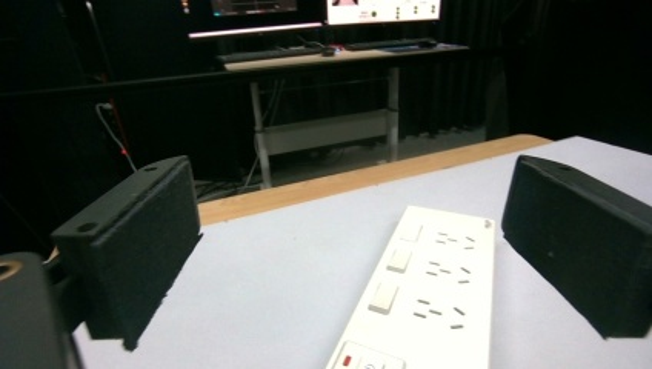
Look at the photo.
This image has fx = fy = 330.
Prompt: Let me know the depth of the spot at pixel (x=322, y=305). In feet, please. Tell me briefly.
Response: The spot at pixel (x=322, y=305) sits about 1 foot away.

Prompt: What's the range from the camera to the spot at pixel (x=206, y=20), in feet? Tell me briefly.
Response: It's 5 feet away.

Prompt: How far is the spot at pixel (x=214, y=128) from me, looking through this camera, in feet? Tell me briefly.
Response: The spot at pixel (x=214, y=128) sits about 6 feet away.

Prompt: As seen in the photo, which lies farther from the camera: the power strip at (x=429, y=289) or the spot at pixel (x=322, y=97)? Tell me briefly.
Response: The spot at pixel (x=322, y=97) is the more distant one.

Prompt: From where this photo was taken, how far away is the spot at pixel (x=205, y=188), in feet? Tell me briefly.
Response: Approximately 7 feet.

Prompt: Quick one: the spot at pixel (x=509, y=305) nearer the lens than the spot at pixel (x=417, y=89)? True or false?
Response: true

